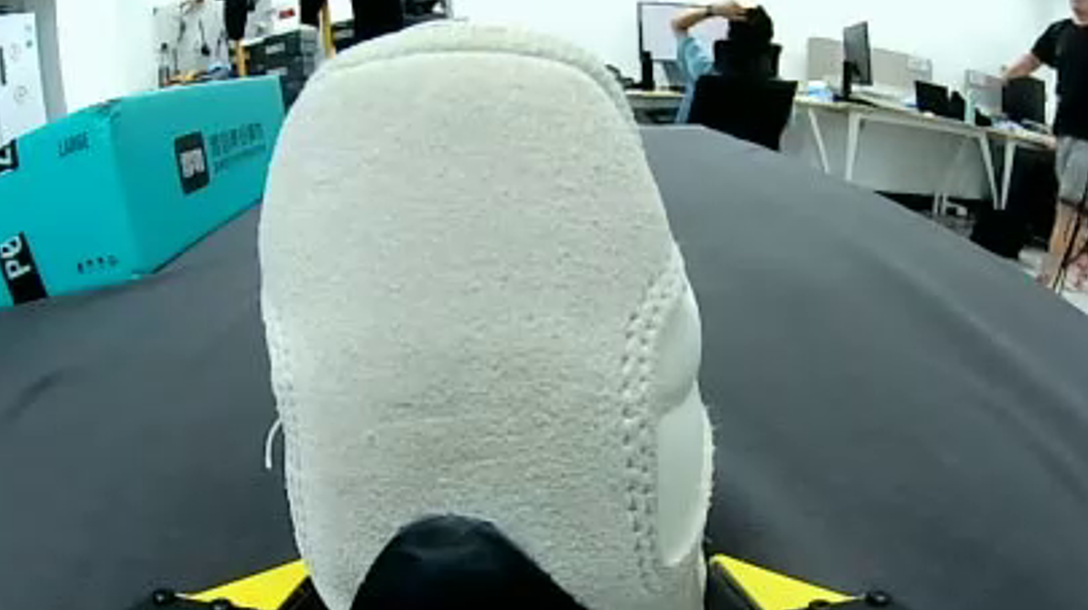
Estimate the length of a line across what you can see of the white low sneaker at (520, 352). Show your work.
True size ≈ 5.8 cm
Edges: (273, 378), (698, 335)
Apparent size = √((698 - 273)² + (378 - 335)²) = 427 px
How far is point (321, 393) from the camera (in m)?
0.07
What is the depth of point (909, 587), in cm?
11.3
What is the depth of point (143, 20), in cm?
258.3
